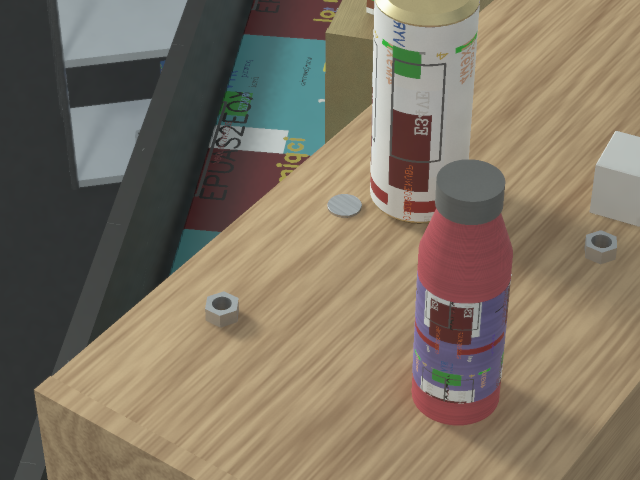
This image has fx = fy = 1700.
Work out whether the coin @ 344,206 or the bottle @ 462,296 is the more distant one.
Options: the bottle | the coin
the coin
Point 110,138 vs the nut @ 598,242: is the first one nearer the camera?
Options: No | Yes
No
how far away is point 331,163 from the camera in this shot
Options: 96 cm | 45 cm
96 cm
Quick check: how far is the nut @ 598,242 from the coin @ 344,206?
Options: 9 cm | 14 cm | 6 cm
14 cm
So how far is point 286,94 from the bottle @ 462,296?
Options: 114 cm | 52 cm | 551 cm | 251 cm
114 cm
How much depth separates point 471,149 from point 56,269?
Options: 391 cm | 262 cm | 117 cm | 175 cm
175 cm
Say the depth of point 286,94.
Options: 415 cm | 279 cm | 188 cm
188 cm
